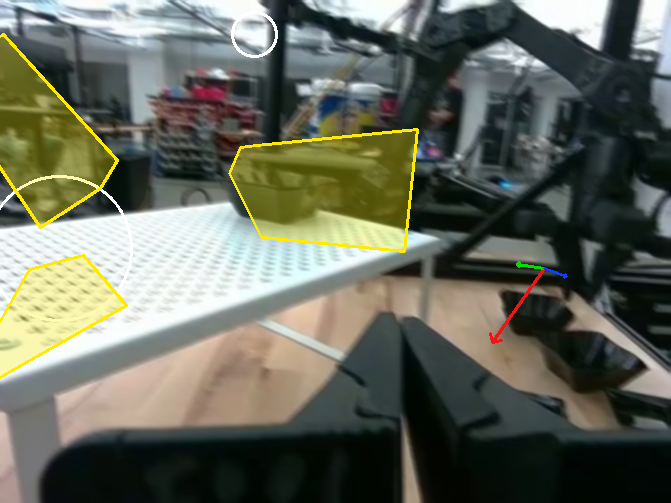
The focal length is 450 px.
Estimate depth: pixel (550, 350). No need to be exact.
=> 49 cm.
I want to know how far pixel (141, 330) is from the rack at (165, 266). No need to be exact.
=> 9 cm.
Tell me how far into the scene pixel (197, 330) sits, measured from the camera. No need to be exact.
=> 22 cm.
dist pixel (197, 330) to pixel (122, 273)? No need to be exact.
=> 8 cm.
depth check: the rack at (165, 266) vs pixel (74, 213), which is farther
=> Pixel (74, 213).
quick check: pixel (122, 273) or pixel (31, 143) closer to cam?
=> Pixel (122, 273).
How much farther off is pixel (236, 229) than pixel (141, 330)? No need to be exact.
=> 18 cm.
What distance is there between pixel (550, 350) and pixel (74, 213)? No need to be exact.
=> 315 cm.
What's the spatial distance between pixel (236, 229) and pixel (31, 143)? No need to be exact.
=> 295 cm.
